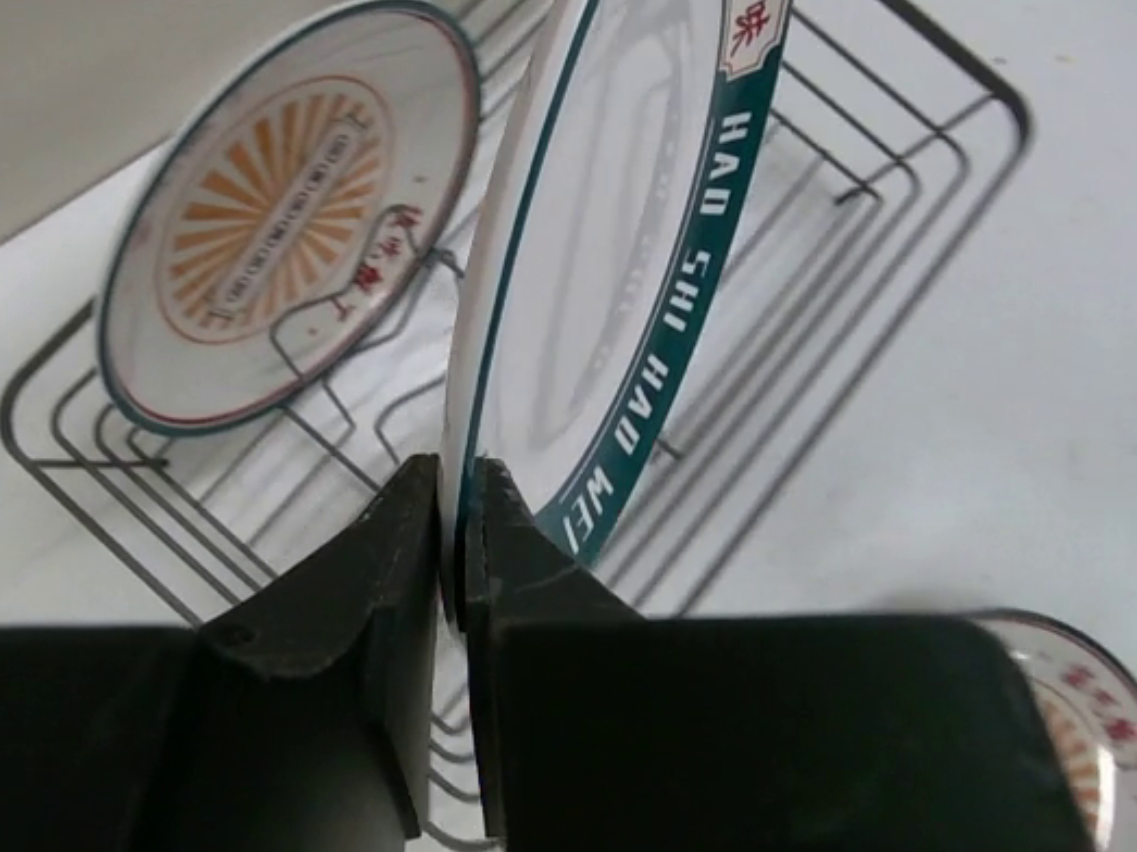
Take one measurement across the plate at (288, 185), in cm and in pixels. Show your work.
Real size ≈ 18.8 cm
Edge pixels: (124, 412), (449, 18)
Size in the image = √((449 − 124)² + (412 − 18)²) = 511 px
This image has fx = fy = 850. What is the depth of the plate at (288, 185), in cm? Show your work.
Distance from the camera = focal length × real size ÷ size in the image = 850 × 18.8 ÷ 511 = 31.3 cm
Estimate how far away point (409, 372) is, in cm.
44.2
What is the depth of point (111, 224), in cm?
44.4
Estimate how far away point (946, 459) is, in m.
0.468
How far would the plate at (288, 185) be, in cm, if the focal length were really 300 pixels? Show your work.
Distance from the camera = focal length × real size ÷ size in the image = 300 × 18.8 ÷ 511 = 11.0 cm
